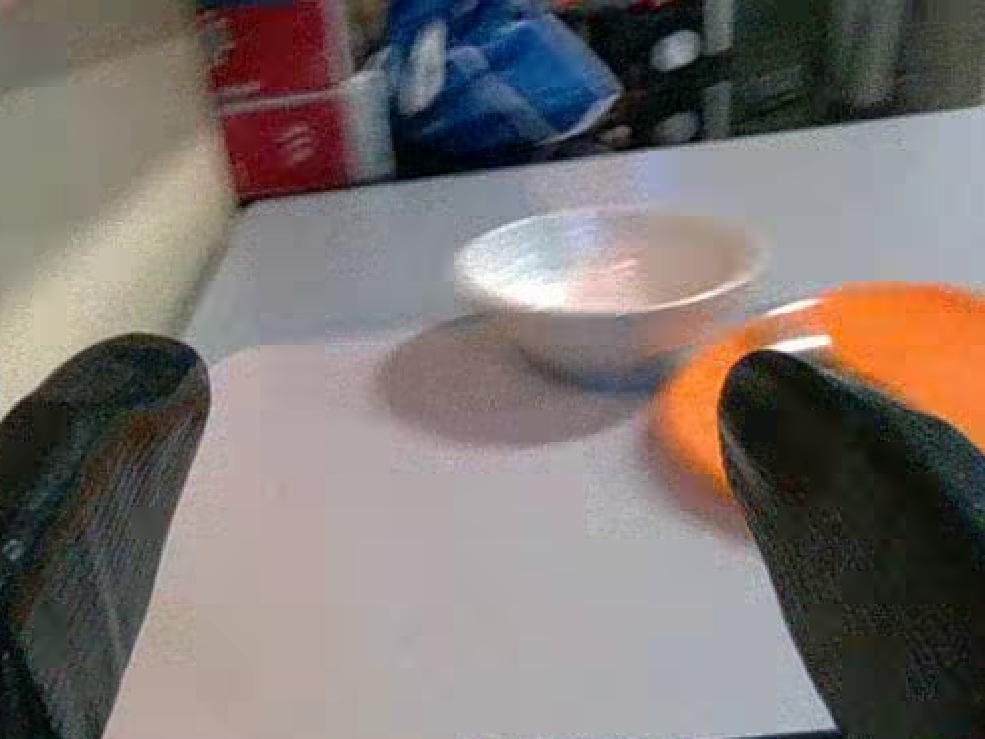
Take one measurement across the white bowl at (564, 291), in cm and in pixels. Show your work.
True size ≈ 14.1 cm
Endpoints: (457, 291), (745, 291)
Size in pixels = 745 - 457 = 288 px
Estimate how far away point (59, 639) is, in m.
0.07
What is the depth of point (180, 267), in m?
0.73
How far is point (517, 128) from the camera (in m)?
0.97
